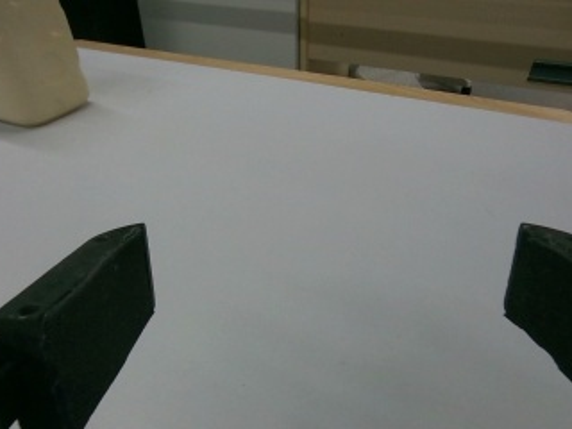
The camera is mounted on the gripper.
Of the pair the spot at pixel (319, 43) and the spot at pixel (42, 22), the one farther out is the spot at pixel (319, 43).
In terms of distance to the camera, between the spot at pixel (555, 102) and the spot at pixel (217, 227) the larger belongs to the spot at pixel (555, 102).
Between the spot at pixel (385, 113) and the spot at pixel (138, 165), the object deeper in the scene is the spot at pixel (385, 113).
From the lens, the spot at pixel (240, 59) is about 1630 millimetres away.
